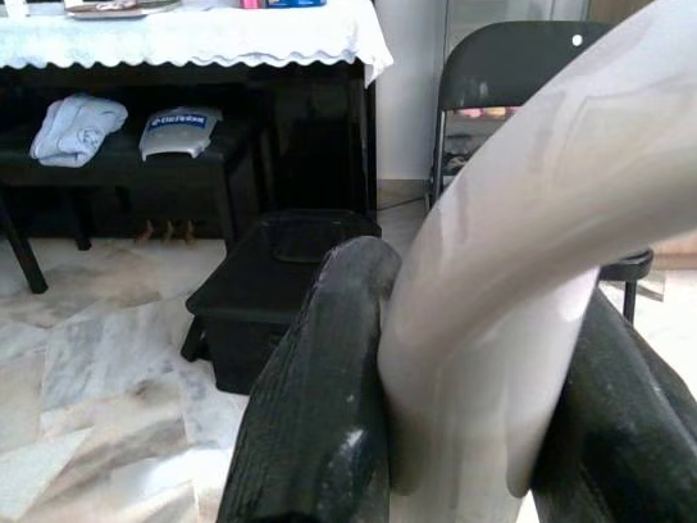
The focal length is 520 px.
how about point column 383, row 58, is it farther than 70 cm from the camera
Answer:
yes
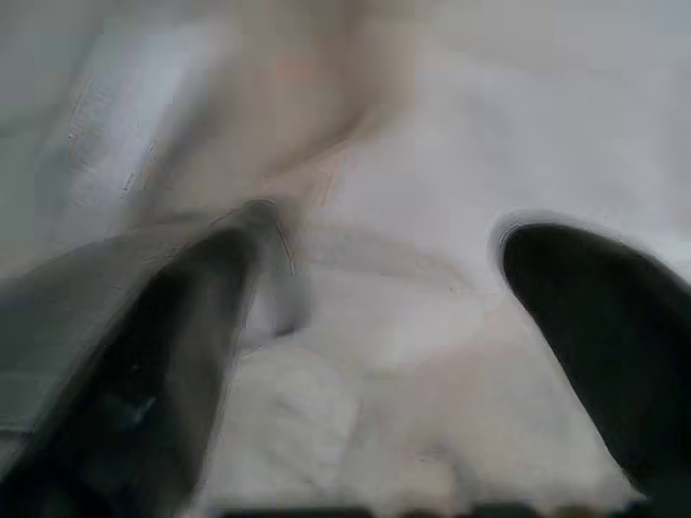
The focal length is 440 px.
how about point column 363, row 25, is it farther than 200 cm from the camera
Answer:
no
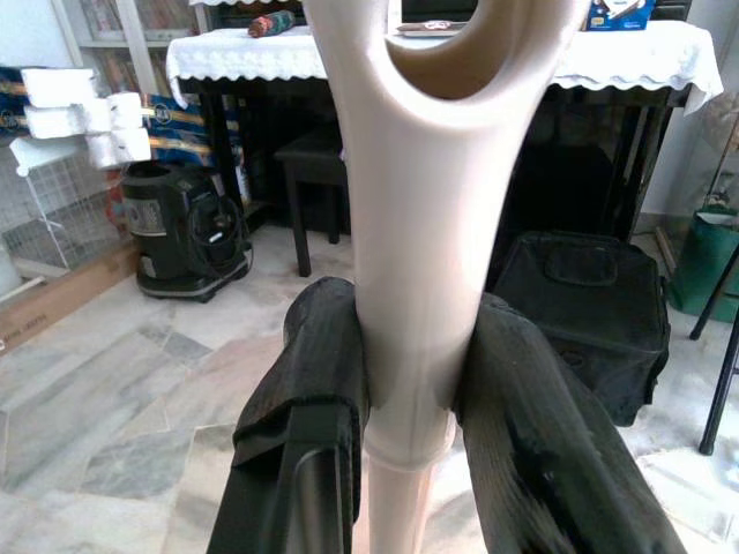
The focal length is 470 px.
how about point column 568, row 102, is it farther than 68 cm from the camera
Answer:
yes
